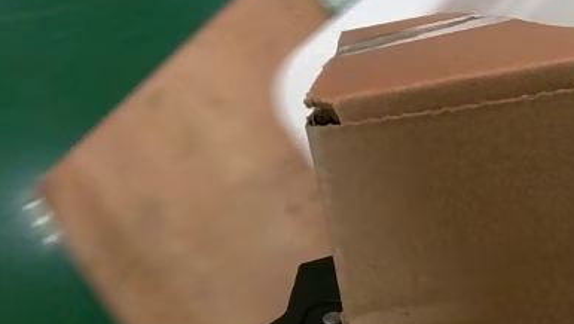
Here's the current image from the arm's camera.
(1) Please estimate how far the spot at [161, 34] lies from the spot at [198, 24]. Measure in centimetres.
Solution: 3.4 centimetres
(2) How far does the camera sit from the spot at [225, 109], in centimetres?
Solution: 56.3 centimetres
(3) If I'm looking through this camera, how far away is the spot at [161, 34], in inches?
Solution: 22.7 inches
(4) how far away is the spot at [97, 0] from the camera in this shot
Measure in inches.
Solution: 23.2 inches
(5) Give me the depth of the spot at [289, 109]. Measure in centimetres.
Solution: 54.4 centimetres
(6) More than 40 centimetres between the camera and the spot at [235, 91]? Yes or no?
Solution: Yes
